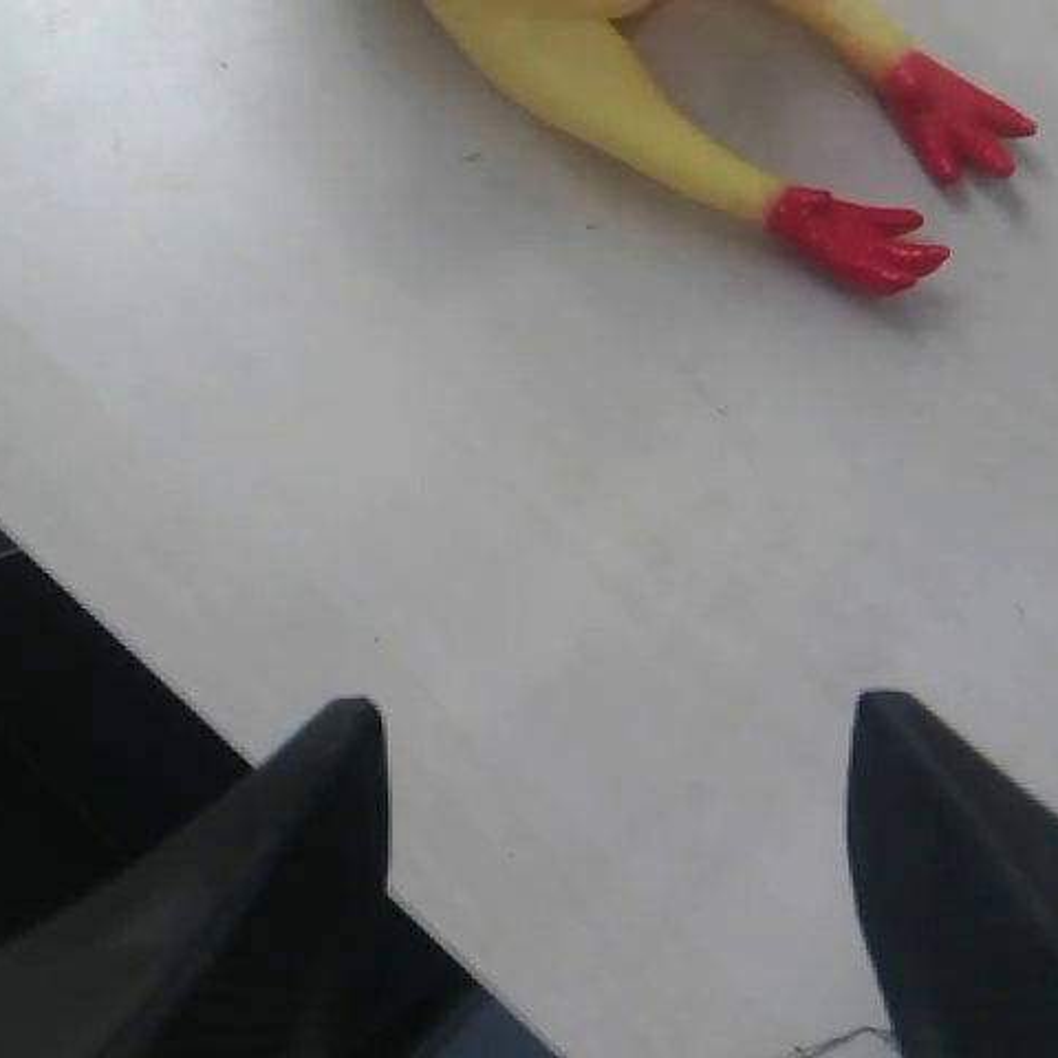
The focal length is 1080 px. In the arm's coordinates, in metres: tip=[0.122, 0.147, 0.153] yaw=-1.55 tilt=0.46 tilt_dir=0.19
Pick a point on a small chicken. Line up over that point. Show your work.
Small chicken: pixel (560, 56)
Going straight down, the gripper lands at: (655, 667)
Error right in the picture ≈ -0.027 m
Error up in the picture ≈ 0.162 m
Picture right, in the arm's axes = (cos(yaw), sin(yaw)) = (cos(-1.55), sin(-1.55)) = (0.021, -1.000)
Picture up, in the arm's axes = (-sin(yaw), cos(yaw)) = (1.000, 0.021)
Move = error right × picture right + error up × picture up = -0.027 × (0.021, -1.000) + 0.162 × (1.000, 0.021) = (0.161, 0.030) m
Target = tip + move = (0.122, 0.147) + (0.161, 0.030) = (0.283, 0.177) m
Length of the move = √(0.161² + 0.030²) = 0.164 m
Already lined up (within 0.02 m)? 0.164 ≥ 0.02, so no
